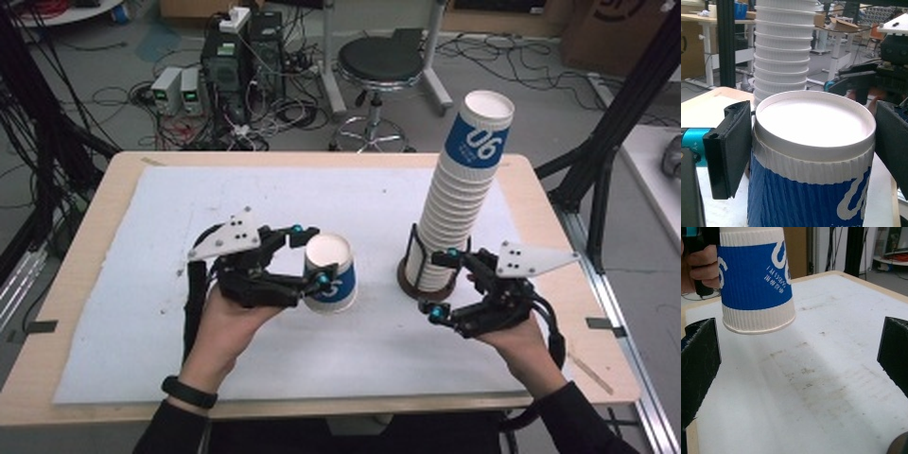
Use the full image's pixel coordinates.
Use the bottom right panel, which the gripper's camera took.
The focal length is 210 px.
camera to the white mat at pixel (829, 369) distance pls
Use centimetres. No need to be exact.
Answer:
34 cm
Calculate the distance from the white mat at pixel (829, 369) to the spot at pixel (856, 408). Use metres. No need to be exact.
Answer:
0.08 m
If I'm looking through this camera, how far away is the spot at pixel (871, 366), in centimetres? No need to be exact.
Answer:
34 cm
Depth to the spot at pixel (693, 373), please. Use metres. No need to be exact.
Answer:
0.07 m
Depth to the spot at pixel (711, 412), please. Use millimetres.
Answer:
274 mm
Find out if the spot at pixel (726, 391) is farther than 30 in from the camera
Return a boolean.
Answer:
false
